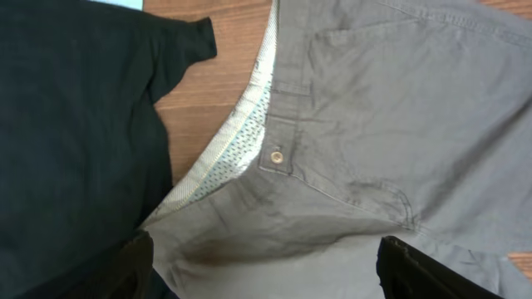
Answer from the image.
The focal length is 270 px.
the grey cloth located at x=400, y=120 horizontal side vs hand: Right
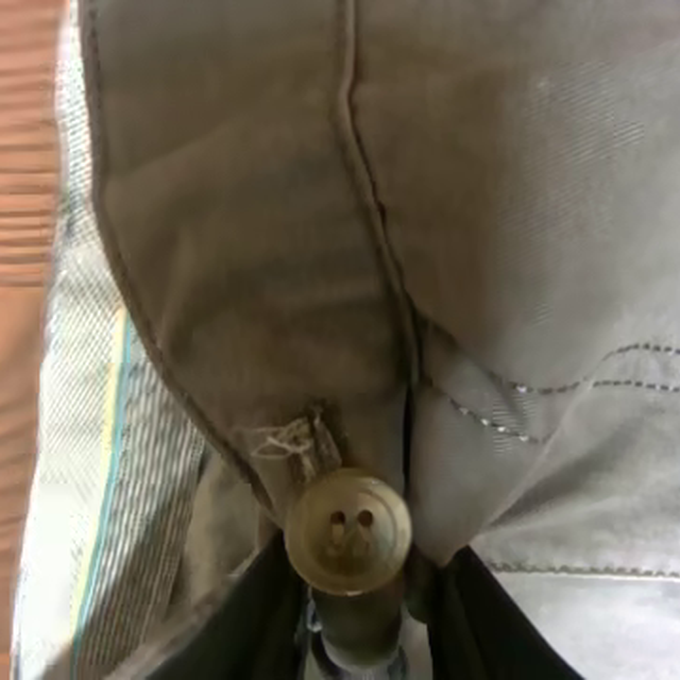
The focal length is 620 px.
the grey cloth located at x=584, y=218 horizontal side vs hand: Right
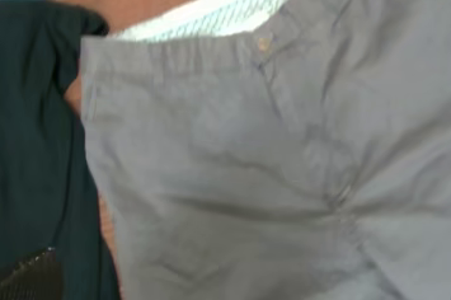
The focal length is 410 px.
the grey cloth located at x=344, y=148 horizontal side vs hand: Right
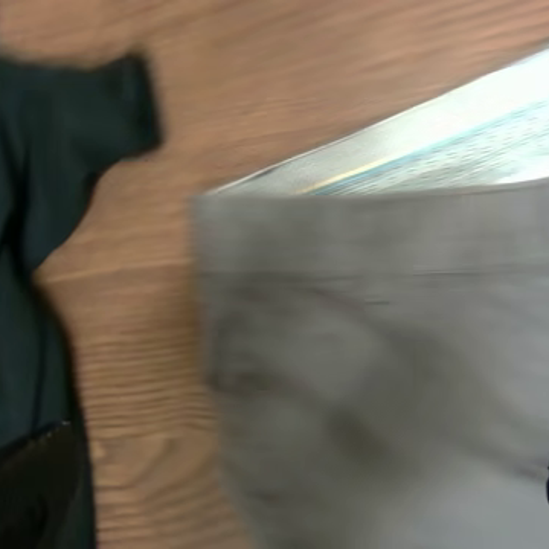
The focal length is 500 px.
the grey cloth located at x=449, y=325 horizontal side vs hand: Right
